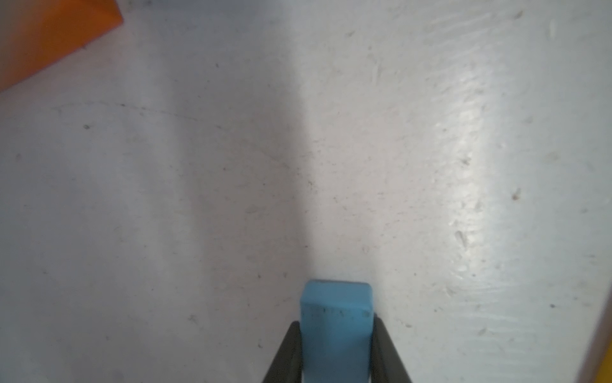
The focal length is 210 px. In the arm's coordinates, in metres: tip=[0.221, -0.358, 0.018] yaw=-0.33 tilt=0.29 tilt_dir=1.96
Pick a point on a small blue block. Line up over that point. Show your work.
Small blue block: at (337, 299)
Where the gripper would land: (322, 324)
Error right in the picture ≈ 0.007 m
Error up in the picture ≈ 0.022 m
Picture right, in the arm's axes = (cos(yaw), sin(yaw)) = (cos(-0.33), sin(-0.33)) = (0.946, -0.324)
Picture up, in the arm's axes = (-sin(yaw), cos(yaw)) = (0.324, 0.946)
Move = error right × picture right + error up × picture up = 0.007 × (0.946, -0.324) + 0.022 × (0.324, 0.946) = (0.014, 0.019) m
Target = tip + move = (0.221, -0.358) + (0.014, 0.019) = (0.235, -0.339) m
Distance to move = √(0.014² + 0.019²) = 0.024 m
Lined up before moving (within 0.02 m)? 0.024 ≥ 0.02, so no
